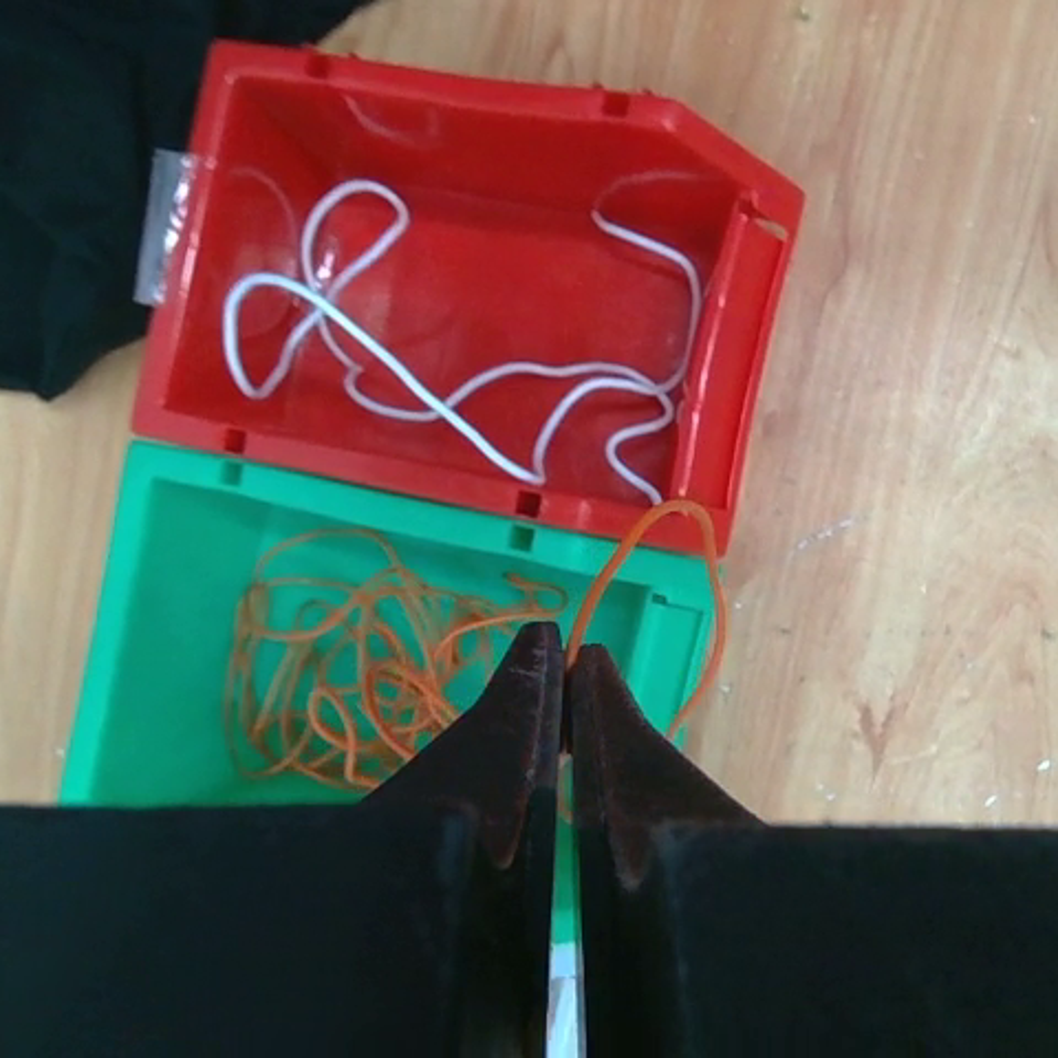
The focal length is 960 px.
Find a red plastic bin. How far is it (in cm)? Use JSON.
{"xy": [505, 281], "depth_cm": 34.1}
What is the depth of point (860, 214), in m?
0.326
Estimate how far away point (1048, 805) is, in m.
0.318
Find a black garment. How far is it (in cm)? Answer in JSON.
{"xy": [58, 78], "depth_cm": 29.4}
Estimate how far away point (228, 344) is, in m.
0.272
